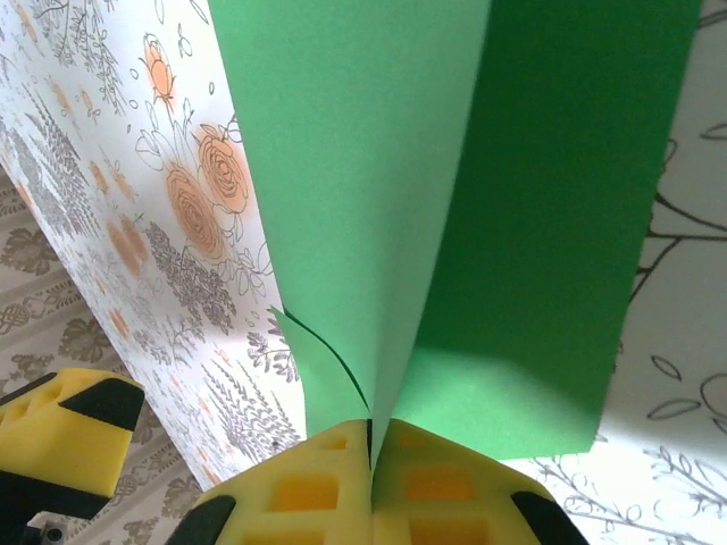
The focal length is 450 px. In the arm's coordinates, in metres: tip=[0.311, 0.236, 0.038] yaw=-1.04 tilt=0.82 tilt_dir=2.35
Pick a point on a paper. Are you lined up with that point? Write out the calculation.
Paper: pixel (454, 170)
Going straight down, the gripper lands at: (433, 386)
Offset right in the image ≈ -0.002 m
Offset up in the image ≈ 0.052 m
Image right, in the arm's axes = (cos(yaw), sin(yaw)) = (cos(-1.04), sin(-1.04)) = (0.506, -0.862)
Image up, in the arm's axes = (-sin(yaw), cos(yaw)) = (0.862, 0.506)
Move = offset right × image right + offset up × image up = -0.002 × (0.506, -0.862) + 0.052 × (0.862, 0.506) = (0.044, 0.028) m
Target = tip + move = (0.311, 0.236) + (0.044, 0.028) = (0.355, 0.264) m
Distance to move = √(0.044² + 0.028²) = 0.052 m
Lined up (within 0.02 m)? 0.052 ≥ 0.02, so no
